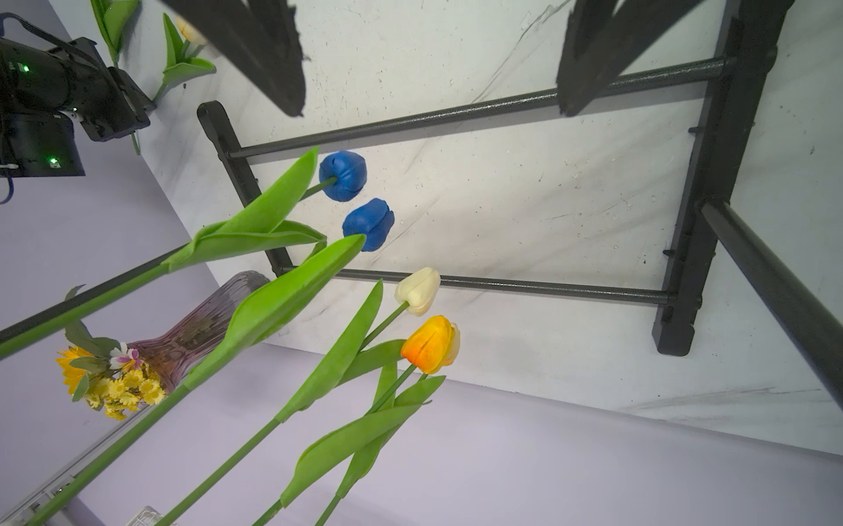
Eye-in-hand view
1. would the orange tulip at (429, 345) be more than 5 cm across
no
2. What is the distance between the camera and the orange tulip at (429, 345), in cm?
About 21.7 cm from the camera.
